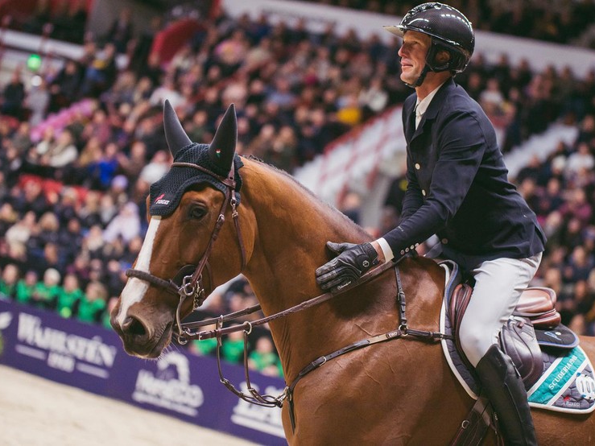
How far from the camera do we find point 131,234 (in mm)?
26824

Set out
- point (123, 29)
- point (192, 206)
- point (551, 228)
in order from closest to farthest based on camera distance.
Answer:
point (192, 206) → point (551, 228) → point (123, 29)

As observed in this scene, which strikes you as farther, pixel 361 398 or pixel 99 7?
pixel 99 7

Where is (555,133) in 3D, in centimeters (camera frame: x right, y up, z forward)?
(532, 185, 2954)

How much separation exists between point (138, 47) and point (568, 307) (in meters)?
24.3

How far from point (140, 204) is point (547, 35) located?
1212 cm

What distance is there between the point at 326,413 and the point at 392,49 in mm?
27198

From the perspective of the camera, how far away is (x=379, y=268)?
284 inches

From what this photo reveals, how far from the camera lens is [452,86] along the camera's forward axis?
7.58 m

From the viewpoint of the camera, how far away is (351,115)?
30683 millimetres

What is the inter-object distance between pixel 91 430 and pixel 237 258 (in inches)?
380

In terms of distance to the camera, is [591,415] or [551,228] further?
[551,228]

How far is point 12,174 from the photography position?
3259cm

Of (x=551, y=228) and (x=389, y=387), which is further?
(x=551, y=228)

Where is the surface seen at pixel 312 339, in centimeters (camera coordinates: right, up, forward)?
(8, -58, 717)

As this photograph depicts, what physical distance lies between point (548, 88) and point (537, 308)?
22403mm

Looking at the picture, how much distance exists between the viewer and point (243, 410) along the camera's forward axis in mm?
17831

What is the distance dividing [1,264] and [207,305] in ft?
18.0

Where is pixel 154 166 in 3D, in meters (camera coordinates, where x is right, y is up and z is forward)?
(-2.89, 1.14, 28.93)

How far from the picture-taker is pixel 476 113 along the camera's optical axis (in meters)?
7.25

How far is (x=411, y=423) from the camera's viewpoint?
6.80m

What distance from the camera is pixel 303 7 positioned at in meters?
39.4

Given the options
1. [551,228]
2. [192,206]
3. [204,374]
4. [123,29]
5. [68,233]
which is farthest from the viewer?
[123,29]
